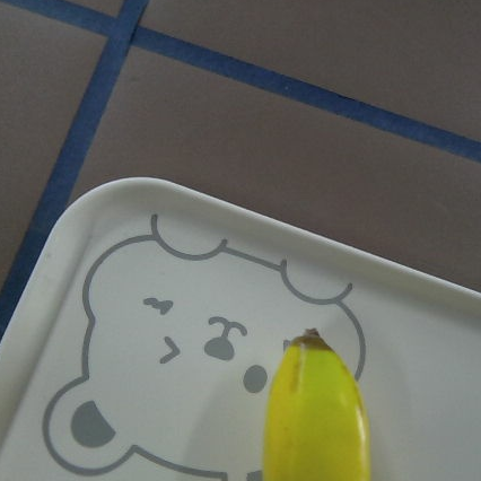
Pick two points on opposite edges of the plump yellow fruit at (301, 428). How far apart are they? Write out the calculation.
True span ≈ 3.3 cm
Endpoints: (265, 428), (367, 428)
Span in pixels = 367 − 265 = 102 px
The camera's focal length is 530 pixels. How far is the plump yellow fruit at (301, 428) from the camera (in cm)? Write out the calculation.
Distance from the camera = focal length × true span / span in pixels = 530 × 3.3 / 102 = 17.1 cm
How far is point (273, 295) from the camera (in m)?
0.211
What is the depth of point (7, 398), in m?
0.187
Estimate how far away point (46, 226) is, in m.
0.204
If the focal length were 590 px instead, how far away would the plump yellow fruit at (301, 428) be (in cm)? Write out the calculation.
Distance from the camera = focal length × true span / span in pixels = 590 × 3.3 / 102 = 19.1 cm
